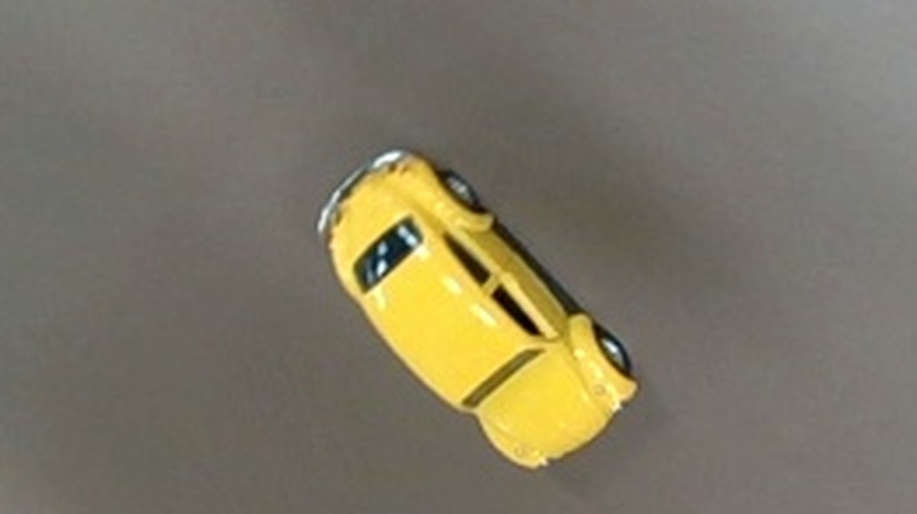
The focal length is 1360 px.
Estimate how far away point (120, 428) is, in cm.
46.4
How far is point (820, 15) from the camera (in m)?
0.382
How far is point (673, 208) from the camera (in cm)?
40.7
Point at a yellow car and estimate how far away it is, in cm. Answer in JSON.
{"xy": [491, 333], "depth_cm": 38.8}
